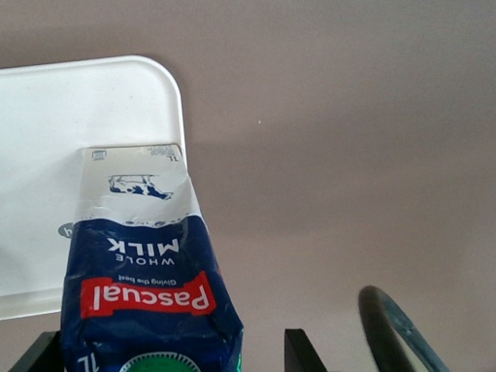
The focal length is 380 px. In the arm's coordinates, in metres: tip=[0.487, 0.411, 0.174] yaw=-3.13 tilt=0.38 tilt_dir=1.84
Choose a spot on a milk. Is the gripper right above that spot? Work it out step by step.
Milk: at (148, 295)
Where the gripper would land: (173, 335)
Gap right in the image ~ -0.009 m
Gap up in the image ~ 0.025 m
Image right, in the arm's axes = (cos(yaw), sin(yaw)) = (cos(-3.13), sin(-3.13)) = (-1.000, -0.012)
Image up, in the arm's axes = (-sin(yaw), cos(yaw)) = (0.012, -1.000)
Move = gap right * image right + gap up * image up = -0.009 * (-1.000, -0.012) + 0.025 * (0.012, -1.000) = (0.009, -0.025) m
Target = tip + move = (0.487, 0.411) + (0.009, -0.025) = (0.496, 0.386) m
Distance to move = sqrt(0.009**2 + (-0.025)**2) = 0.027 m
Lined up (within 0.02 m)? 0.027 >= 0.02, so no
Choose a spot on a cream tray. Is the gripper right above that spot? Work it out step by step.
Cream tray: at (13, 158)
Where the gripper would land: (173, 335)
Gap right in the image ~ -0.116 m
Gap up in the image ~ 0.021 m
Image right, in the arm's axes = (cos(yaw), sin(yaw)) = (cos(-3.13), sin(-3.13)) = (-1.000, -0.012)
Image up, in the arm's axes = (-sin(yaw), cos(yaw)) = (0.012, -1.000)
Move = gap right * image right + gap up * image up = -0.116 * (-1.000, -0.012) + 0.021 * (0.012, -1.000) = (0.116, -0.020) m
Target = tip + move = (0.487, 0.411) + (0.116, -0.020) = (0.603, 0.391) m
Distance to move = sqrt(0.116**2 + (-0.020)**2) = 0.118 m
Lined up (within 0.02 m)? 0.118 >= 0.02, so no
